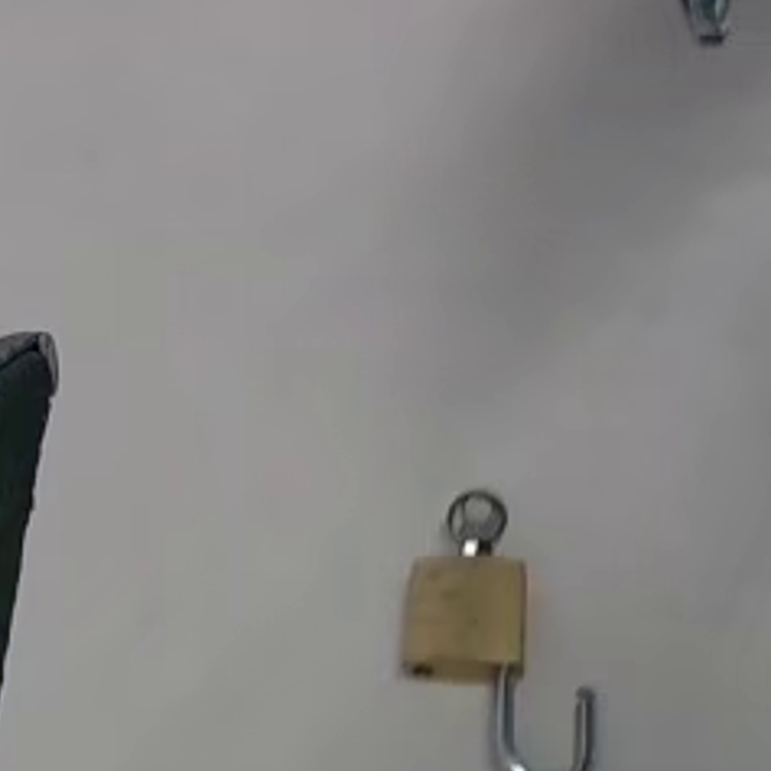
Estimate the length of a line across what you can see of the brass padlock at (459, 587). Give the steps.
Real span ≈ 2.2 cm
Endpoints: (408, 587), (525, 587)
Span in pixels = 525 − 408 = 117 px
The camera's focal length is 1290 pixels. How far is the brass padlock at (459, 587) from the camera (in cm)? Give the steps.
Distance from the camera = focal length × real span / span in pixels = 1290 × 2.2 / 117 = 24.3 cm
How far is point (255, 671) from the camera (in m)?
0.233
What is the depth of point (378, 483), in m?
0.261
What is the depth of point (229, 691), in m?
0.231
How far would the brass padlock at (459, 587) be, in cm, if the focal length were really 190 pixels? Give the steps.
Distance from the camera = focal length × real span / span in pixels = 190 × 2.2 / 117 = 3.6 cm
